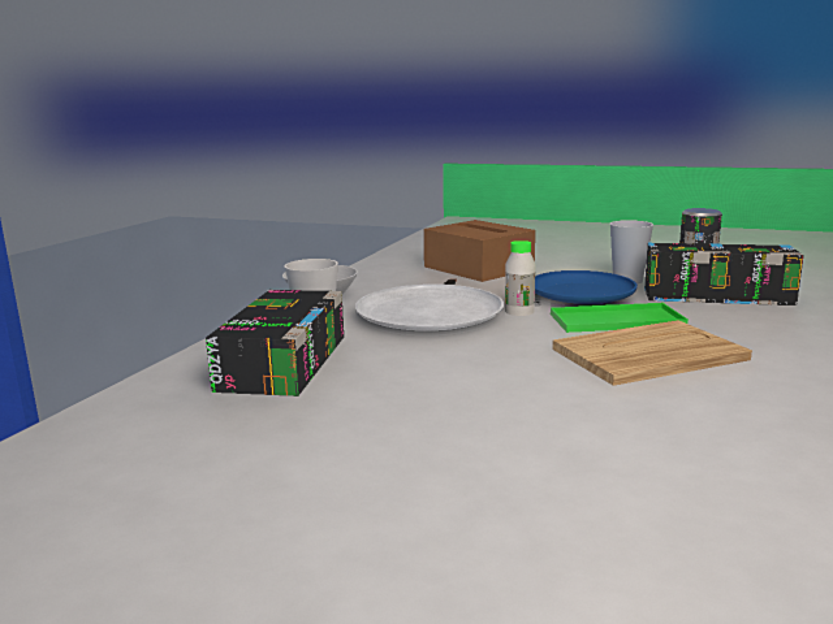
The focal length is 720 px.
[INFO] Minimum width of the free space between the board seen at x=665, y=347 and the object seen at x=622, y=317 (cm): 1
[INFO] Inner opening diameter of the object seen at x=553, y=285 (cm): 17
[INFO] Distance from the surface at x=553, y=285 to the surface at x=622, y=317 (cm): 20
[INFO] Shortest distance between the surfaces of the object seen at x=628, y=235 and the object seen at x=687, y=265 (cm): 3
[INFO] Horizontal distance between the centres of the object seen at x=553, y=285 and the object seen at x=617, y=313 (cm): 15
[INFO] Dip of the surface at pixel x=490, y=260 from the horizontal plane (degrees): 90
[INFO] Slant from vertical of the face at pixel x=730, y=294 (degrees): 0
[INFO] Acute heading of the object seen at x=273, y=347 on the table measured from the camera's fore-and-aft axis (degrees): 9
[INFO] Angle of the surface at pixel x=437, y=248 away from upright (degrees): 0
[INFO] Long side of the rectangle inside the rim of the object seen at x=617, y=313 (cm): 17
